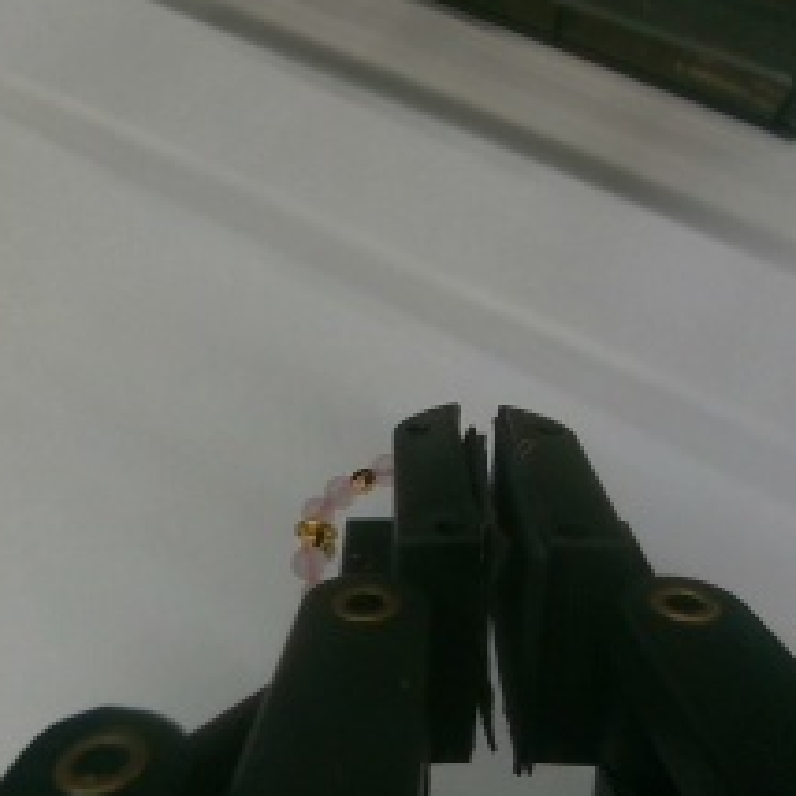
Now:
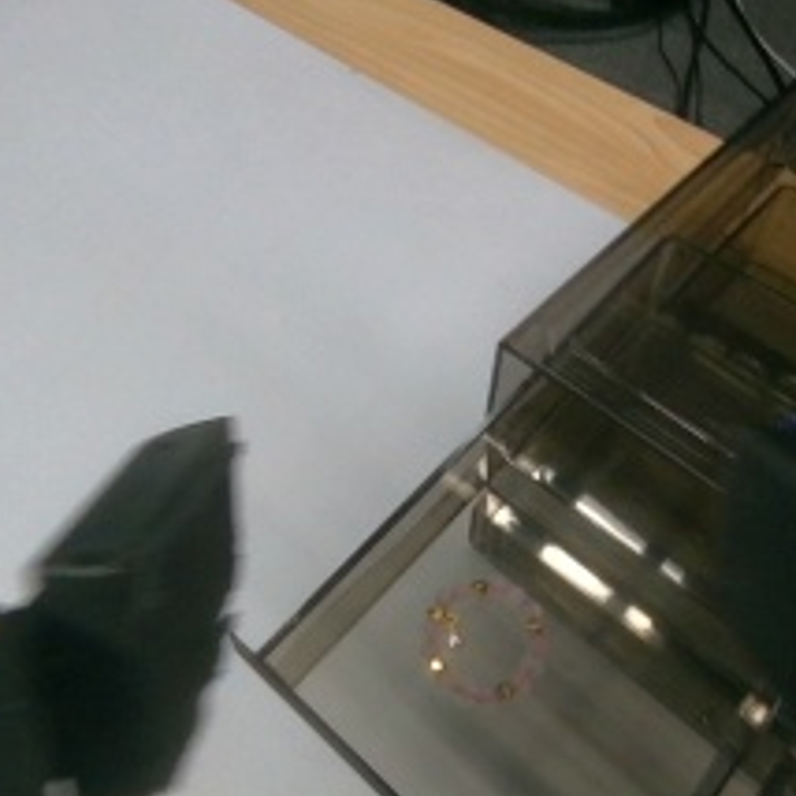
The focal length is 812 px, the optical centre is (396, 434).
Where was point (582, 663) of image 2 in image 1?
out of view
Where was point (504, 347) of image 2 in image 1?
out of view
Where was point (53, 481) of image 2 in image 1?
out of view
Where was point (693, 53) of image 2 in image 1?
out of view
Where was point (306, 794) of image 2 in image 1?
[43, 44]
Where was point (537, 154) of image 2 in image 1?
out of view
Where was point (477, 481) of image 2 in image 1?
out of view
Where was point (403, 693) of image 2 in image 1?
out of view
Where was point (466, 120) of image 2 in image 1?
out of view
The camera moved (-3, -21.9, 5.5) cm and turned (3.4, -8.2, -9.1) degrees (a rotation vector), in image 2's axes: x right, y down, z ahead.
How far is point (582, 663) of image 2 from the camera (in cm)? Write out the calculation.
In image 1: out of view, so can't triangulate
Estimated depth ≈ 23.6 cm
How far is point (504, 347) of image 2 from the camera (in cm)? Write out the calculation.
In image 1: out of view, so can't triangulate
Estimated depth ≈ 17.0 cm
